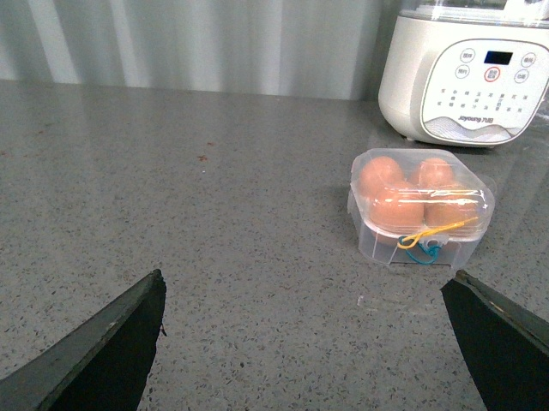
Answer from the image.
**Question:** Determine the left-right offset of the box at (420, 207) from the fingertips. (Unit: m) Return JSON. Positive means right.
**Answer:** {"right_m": 0.101}

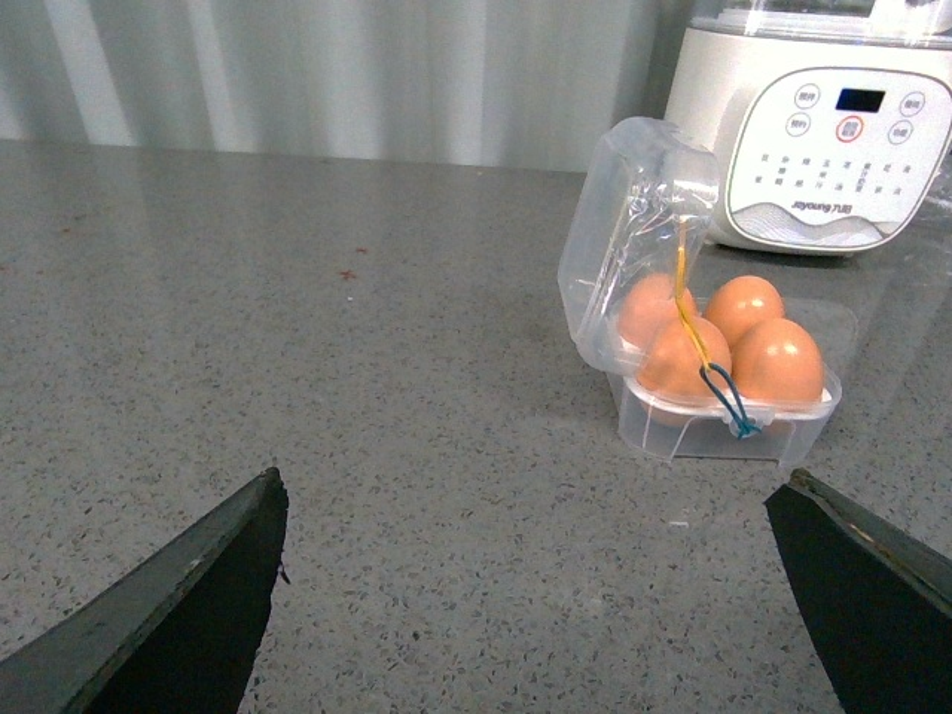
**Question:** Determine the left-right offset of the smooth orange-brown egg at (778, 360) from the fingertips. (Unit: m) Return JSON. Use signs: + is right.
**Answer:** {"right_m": 0.121}

